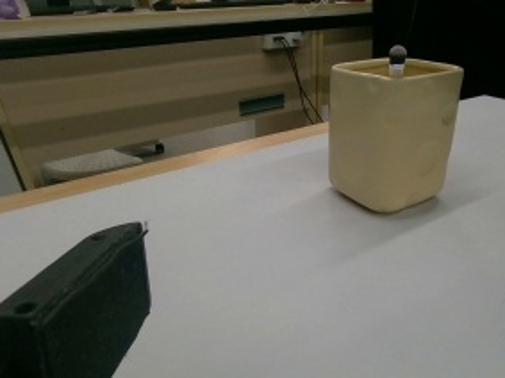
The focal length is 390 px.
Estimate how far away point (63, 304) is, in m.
0.062
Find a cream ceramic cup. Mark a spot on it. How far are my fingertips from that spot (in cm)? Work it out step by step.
Where the fingertips would meet: pixel (319, 239), depth ≈ 11.4 cm
Cream ceramic cup: pixel (391, 111), depth ≈ 27.3 cm
Ahead = object depth - fingertip depth = 27.3 - 11.4 = 15.9 cm
Right of the fingertips ≈ 6.5 cm
Down from the fingertips ≈ -8.0 cm
Distance = √(ahead² + right² + down²) = √(15.9² + 6.5² + (-8.0)²) = 18.9 cm
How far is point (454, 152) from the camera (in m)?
0.437
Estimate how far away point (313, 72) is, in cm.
164.4
